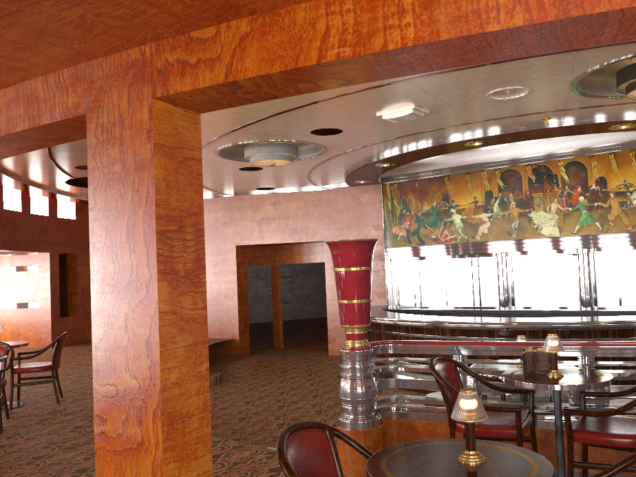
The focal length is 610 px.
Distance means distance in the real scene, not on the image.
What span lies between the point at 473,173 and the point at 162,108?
9874 mm

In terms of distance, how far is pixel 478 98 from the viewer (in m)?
6.59

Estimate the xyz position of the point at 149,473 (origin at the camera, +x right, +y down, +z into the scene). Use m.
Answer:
(-0.59, 0.82, 2.14)

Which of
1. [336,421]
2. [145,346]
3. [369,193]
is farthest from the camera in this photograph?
[369,193]

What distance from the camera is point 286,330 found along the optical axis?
19646 mm

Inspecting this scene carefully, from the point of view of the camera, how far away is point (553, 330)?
774cm

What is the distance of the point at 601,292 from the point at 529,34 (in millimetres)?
9601

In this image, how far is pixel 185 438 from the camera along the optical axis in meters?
2.21

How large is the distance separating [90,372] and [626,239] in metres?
8.71

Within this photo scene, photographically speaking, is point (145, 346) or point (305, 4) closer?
point (305, 4)

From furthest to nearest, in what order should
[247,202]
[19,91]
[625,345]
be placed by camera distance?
[247,202], [625,345], [19,91]

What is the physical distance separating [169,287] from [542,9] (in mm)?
1487

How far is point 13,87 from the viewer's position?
2.60m

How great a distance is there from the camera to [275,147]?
8728 millimetres

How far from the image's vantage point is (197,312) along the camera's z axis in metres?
2.31

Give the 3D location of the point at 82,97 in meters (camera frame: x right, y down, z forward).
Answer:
(-0.90, -0.54, 2.35)

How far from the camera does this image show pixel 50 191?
11891 mm

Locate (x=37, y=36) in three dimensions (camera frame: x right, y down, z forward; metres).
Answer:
(-0.95, -0.68, 2.09)

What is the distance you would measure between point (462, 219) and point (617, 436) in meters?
8.44

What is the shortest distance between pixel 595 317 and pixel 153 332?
720 centimetres

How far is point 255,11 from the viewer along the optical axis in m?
1.95

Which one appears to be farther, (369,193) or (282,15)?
(369,193)

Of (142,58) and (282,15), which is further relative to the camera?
(142,58)
